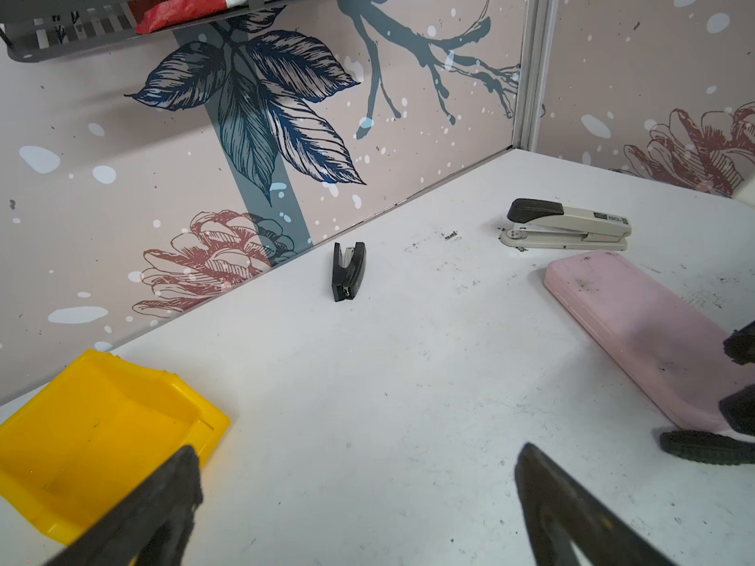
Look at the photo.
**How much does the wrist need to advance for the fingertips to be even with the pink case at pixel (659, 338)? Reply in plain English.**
The axial distance from the jaws to the pink case is 172 millimeters.

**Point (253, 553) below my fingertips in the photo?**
Yes.

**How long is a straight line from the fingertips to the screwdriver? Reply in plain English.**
Straight-line range from the fingertips to the screwdriver: 304 millimeters.

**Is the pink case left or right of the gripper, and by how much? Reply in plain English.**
Relative to the jaws, the side-to-side position of the pink case is 284 millimeters to the right.

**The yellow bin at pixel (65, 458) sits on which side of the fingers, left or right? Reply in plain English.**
Relative to my fingers, the yellow bin is on my left.

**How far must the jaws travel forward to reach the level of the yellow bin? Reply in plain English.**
Projected onto the approach axis, the distance from the fingertips to the yellow bin comes to 160 millimeters.

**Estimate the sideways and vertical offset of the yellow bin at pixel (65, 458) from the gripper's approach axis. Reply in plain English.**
In gripper coordinates, pointing the fingers straight at the yellow bin at pixel (65, 458) calls for a shift of 301 millimeters to the left and 223 millimeters down.

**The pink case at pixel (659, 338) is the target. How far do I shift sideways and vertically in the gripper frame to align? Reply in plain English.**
The sideways and vertical offset from the gripper's axis to the pink case at pixel (659, 338) is 284 millimeters to the right and 92 millimeters down.

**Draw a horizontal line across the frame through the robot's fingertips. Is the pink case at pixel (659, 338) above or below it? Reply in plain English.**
The pink case at pixel (659, 338) appears above the robot's fingertips in the frame.

